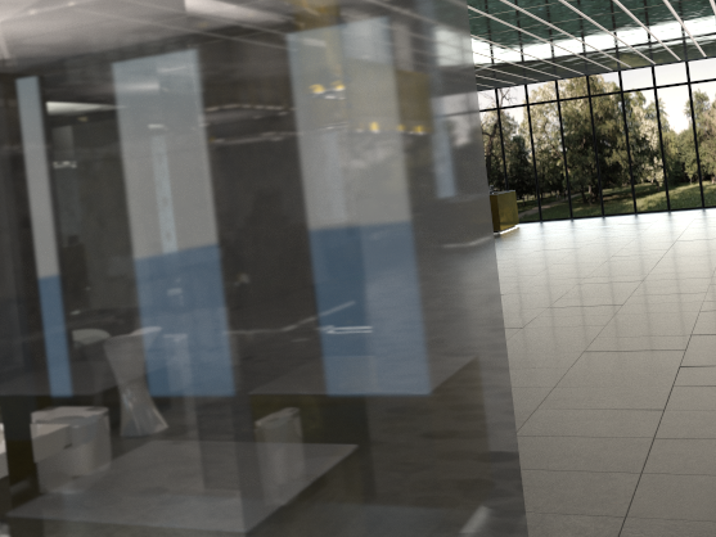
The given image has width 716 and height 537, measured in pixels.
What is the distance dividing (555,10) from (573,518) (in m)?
19.3

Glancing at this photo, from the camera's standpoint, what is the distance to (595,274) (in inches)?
1018

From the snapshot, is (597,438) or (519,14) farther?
(519,14)

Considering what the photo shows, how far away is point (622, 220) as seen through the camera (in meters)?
45.3

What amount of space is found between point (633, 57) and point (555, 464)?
34202 millimetres

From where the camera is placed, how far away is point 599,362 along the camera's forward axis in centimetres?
1492

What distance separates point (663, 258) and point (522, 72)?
53.5 ft

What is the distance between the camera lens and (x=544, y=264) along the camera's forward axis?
1162 inches

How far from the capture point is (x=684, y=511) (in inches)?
342

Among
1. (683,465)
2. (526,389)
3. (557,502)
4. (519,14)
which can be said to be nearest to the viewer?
(557,502)

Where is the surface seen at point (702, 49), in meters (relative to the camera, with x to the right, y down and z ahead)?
(11.85, -7.89, 42.62)

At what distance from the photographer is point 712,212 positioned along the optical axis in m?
44.8

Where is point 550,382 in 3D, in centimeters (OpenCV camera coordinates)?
(214, 130, 1386)

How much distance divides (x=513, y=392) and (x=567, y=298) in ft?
28.8

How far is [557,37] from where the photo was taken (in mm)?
32033

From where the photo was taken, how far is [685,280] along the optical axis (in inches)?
915

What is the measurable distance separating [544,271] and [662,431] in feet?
54.0

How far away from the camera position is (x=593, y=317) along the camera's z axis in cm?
1903

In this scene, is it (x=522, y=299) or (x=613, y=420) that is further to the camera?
(x=522, y=299)

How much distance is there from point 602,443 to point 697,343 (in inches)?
219

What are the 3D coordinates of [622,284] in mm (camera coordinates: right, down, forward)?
(4977, 255, 23461)

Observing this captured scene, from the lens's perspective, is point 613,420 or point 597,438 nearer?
point 597,438

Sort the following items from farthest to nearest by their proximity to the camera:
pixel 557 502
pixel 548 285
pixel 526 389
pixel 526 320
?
pixel 548 285 > pixel 526 320 > pixel 526 389 > pixel 557 502
